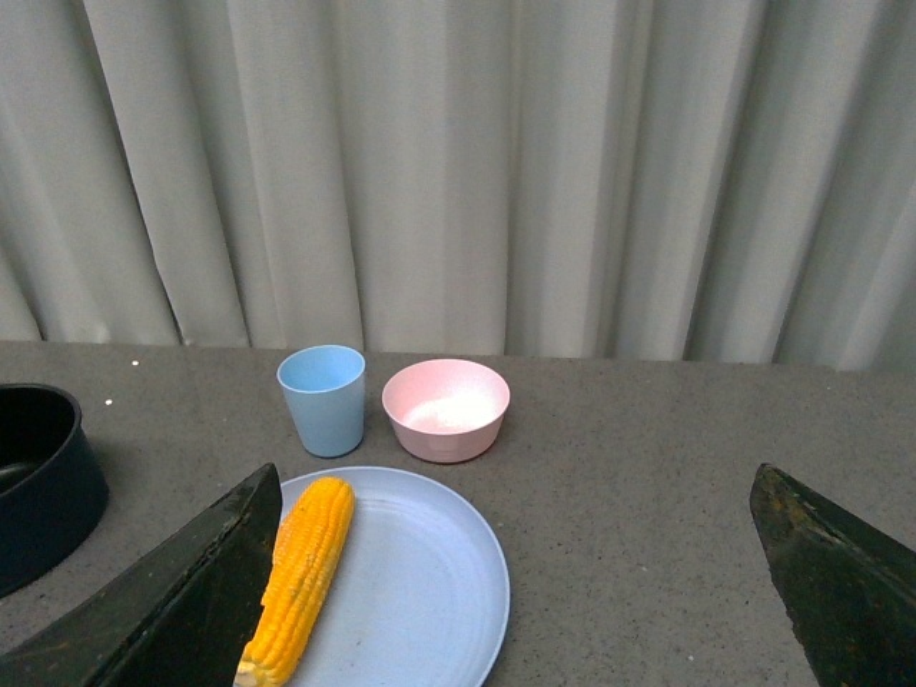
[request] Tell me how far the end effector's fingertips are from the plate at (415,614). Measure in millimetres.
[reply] ~325 mm
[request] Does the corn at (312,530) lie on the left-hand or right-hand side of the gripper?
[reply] left
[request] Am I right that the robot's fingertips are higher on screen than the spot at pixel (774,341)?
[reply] no
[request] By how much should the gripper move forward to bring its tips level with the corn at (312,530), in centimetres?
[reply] ~20.2 cm
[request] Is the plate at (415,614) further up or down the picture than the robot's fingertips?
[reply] down
